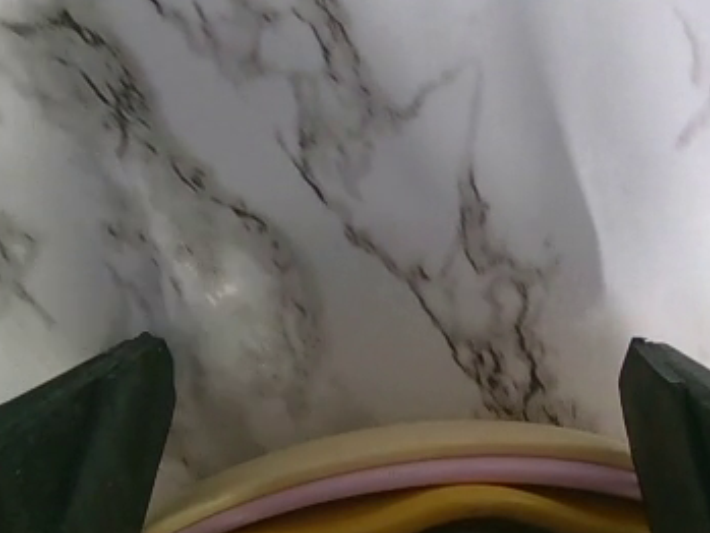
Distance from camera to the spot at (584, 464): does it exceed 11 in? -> No
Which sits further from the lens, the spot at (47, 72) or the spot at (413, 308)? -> spot at (413, 308)
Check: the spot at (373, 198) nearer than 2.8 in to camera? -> No
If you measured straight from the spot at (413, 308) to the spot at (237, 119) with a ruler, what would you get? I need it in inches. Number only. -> 2
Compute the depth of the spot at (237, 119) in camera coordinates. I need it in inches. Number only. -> 5
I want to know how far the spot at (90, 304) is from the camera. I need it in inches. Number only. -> 6
